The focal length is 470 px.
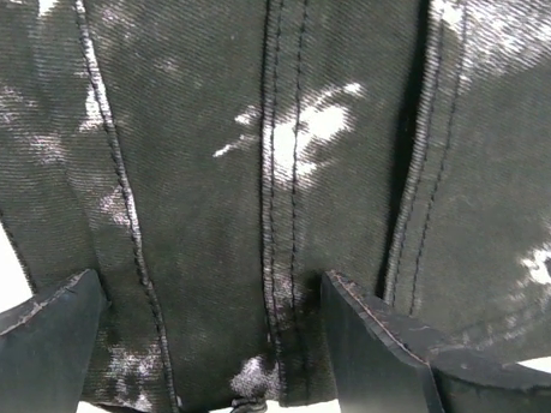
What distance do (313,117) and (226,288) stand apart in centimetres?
5.7

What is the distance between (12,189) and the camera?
0.120 metres

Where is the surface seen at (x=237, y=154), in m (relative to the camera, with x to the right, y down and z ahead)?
(-0.011, -0.014, 0.130)

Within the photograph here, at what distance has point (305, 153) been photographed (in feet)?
0.436

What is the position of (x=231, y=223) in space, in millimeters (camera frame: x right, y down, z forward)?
(-13, 5, 137)

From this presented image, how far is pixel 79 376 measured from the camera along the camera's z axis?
0.402 ft

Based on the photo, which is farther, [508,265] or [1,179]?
[508,265]

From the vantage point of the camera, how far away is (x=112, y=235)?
130 millimetres

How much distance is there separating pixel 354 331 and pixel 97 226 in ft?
0.243

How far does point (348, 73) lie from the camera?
130 mm

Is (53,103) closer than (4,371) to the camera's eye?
No

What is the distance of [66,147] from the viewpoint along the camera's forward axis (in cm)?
11.9

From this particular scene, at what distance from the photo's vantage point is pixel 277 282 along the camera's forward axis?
0.475 ft

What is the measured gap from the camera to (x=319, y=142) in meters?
0.133

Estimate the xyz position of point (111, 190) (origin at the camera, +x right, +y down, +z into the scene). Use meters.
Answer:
(-0.045, -0.004, 0.125)

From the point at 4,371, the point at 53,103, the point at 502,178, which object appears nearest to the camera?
the point at 4,371

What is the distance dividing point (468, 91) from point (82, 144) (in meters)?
0.107

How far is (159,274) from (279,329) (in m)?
0.043

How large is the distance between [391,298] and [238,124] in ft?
0.255

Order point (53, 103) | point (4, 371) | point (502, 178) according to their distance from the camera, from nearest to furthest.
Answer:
point (4, 371) → point (53, 103) → point (502, 178)

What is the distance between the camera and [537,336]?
0.606ft

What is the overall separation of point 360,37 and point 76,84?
7.4 cm
